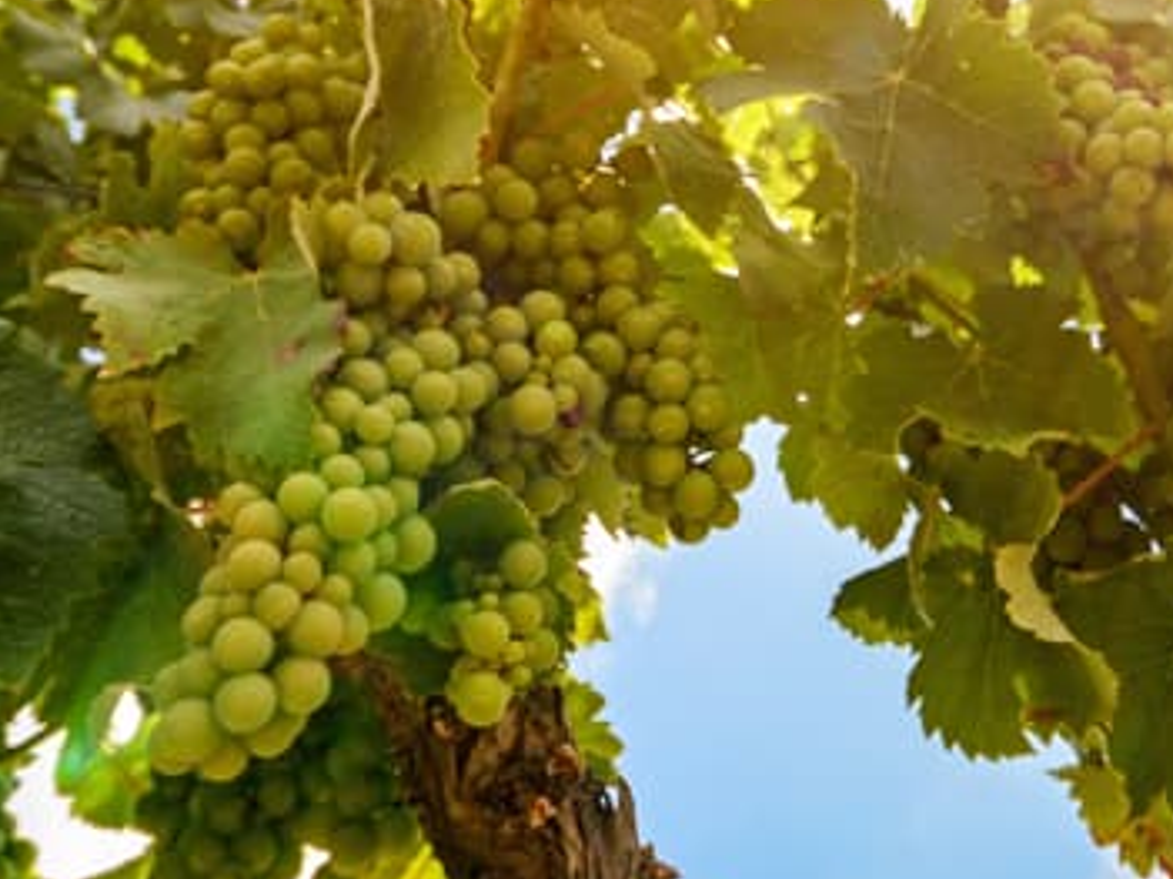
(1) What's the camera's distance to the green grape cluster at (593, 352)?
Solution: 45.4 cm
